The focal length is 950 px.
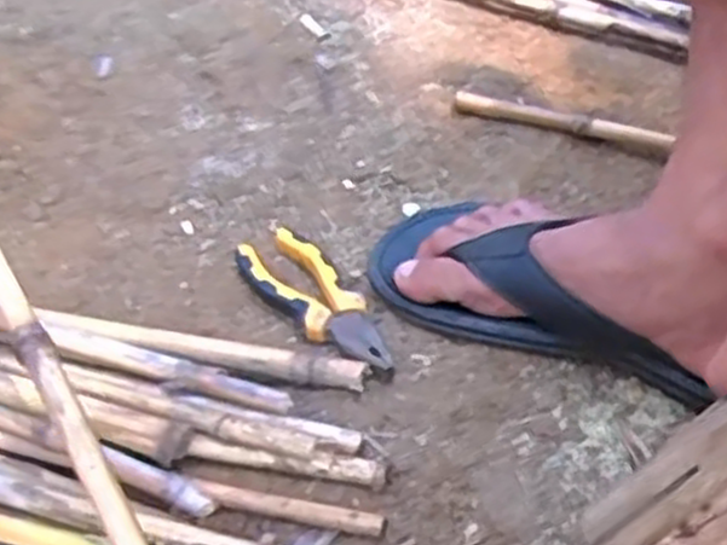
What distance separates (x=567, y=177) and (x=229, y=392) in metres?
0.30

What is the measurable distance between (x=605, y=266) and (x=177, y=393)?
250mm

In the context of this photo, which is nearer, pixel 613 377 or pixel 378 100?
pixel 613 377

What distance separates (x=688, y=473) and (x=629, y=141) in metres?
0.45

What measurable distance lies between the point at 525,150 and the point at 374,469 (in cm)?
30.4

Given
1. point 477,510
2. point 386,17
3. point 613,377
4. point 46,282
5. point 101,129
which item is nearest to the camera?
point 477,510

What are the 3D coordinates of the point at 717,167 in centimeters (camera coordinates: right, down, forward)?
(18.4, -5.5, 47.9)

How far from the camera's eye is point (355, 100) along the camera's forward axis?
0.77m

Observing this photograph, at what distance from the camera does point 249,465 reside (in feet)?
1.74

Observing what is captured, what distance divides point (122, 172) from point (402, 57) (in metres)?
0.25

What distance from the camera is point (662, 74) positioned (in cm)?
76.2

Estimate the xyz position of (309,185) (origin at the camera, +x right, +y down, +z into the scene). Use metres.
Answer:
(-0.040, -0.066, 0.715)

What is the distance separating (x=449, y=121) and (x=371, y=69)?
0.292ft

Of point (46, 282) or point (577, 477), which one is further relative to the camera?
point (46, 282)

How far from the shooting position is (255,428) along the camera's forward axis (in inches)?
20.54

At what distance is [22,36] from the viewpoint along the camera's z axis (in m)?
0.80

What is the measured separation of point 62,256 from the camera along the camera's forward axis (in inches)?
26.83

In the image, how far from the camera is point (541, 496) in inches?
20.08

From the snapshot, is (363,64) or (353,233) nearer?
(353,233)

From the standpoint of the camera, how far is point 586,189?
0.68m

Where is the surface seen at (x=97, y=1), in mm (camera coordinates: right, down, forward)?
(-229, -236, 827)

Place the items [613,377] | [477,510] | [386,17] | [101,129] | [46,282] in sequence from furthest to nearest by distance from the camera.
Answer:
[386,17], [101,129], [46,282], [613,377], [477,510]

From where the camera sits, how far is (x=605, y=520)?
1.008 feet
